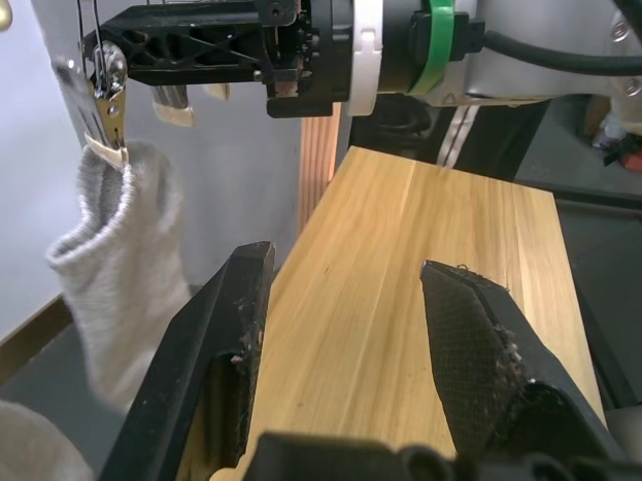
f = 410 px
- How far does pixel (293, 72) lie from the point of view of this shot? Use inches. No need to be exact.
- Looks like 6 inches.
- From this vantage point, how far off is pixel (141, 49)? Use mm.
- 142 millimeters from the camera.
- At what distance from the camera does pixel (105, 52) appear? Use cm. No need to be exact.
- It's 14 centimeters away.
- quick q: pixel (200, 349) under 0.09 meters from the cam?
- yep
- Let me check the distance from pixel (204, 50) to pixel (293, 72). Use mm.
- Roughly 32 millimeters in a straight line.
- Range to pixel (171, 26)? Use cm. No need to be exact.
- Maybe 14 centimeters.
